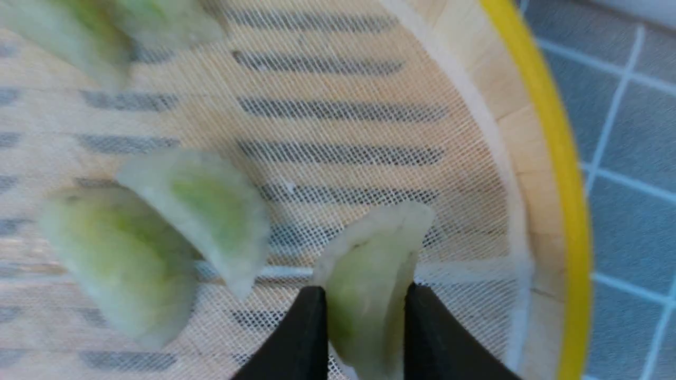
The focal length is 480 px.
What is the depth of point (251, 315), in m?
0.152
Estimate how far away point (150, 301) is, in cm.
13.7
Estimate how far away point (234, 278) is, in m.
0.144
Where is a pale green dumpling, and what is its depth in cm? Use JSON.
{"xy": [186, 181], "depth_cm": 13.5}
